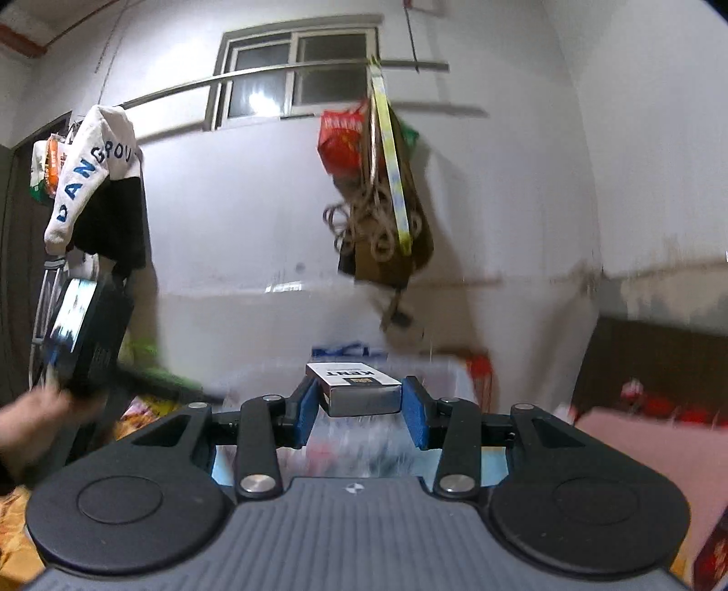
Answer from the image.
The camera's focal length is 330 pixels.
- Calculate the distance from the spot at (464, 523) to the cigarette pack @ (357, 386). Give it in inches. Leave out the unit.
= 3.2
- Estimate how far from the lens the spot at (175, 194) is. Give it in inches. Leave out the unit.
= 46.1
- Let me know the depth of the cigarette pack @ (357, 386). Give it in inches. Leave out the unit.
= 4.9
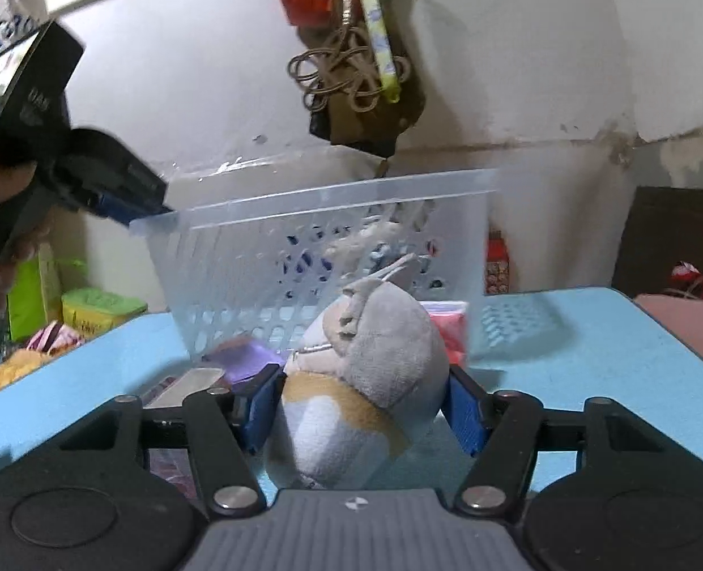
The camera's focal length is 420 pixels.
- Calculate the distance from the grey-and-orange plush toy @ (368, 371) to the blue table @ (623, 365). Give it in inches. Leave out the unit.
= 8.4
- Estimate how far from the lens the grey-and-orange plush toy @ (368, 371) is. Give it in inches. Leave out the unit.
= 4.5
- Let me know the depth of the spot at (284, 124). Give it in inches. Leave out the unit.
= 42.9
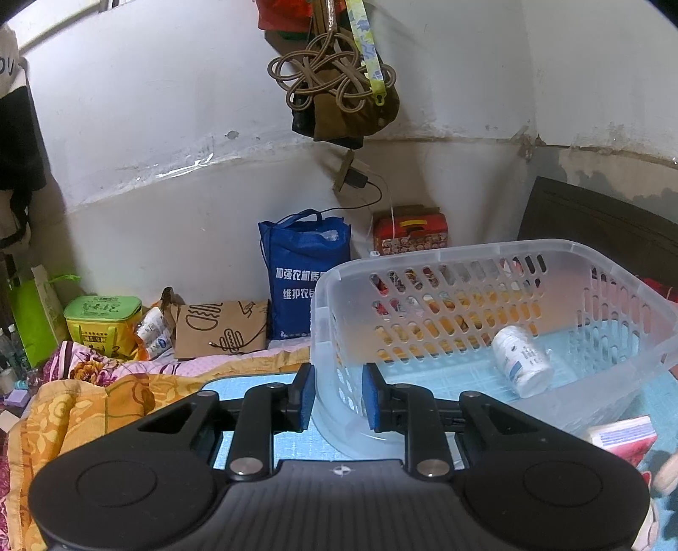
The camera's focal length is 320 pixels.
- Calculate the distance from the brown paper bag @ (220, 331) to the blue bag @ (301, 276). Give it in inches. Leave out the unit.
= 11.8
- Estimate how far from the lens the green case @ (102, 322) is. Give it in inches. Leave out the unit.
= 28.9
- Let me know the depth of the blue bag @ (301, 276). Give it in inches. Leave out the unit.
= 33.9
